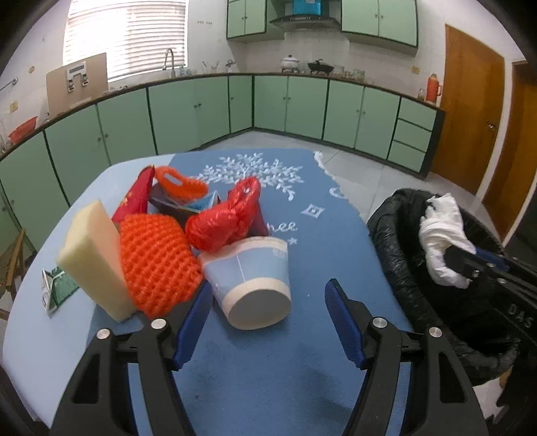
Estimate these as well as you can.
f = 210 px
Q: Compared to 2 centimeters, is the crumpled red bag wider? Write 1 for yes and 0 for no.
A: 1
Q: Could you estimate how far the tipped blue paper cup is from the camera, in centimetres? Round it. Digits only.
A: 14
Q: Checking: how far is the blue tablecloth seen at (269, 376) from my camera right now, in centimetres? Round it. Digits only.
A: 12
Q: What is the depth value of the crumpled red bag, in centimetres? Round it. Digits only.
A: 17
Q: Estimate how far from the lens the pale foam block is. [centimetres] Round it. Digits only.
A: 11
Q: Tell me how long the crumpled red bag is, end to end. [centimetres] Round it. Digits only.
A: 8
